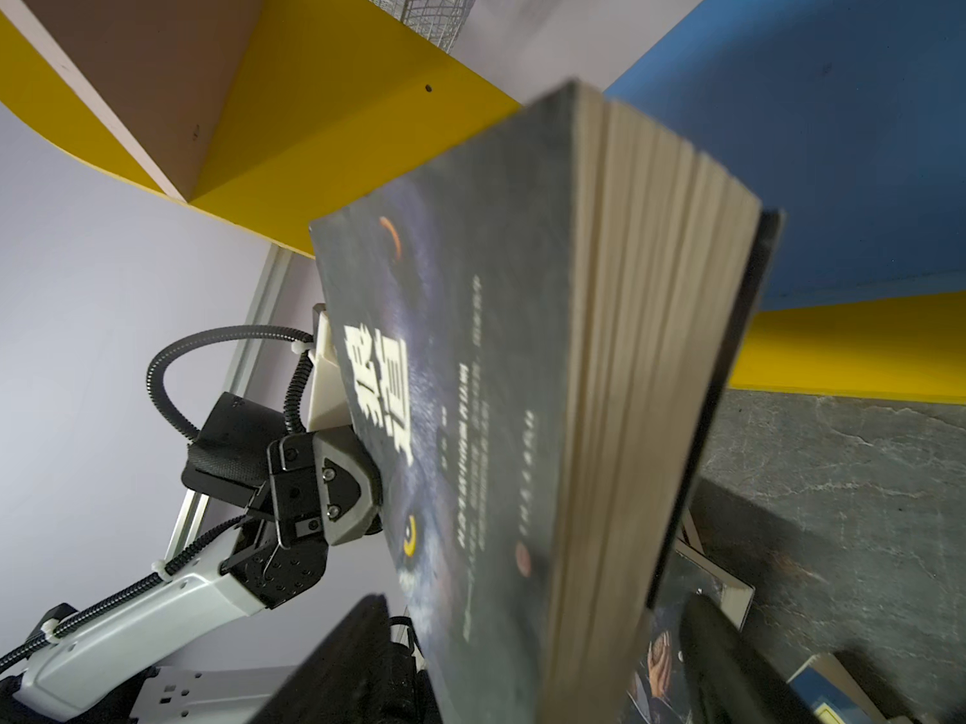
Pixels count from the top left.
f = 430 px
The cover seen at (443, 258) lies ahead of the gripper tips, along the gripper axis, by 16 millimetres.
Distance from the fingertips to the dark book seen at (537, 290): 72 millimetres.
To line the gripper up with the cover seen at (443, 258), it needs to move 15 millimetres to the left.
In the camera picture, the vertical way to aim at the cover seen at (443, 258) is up.
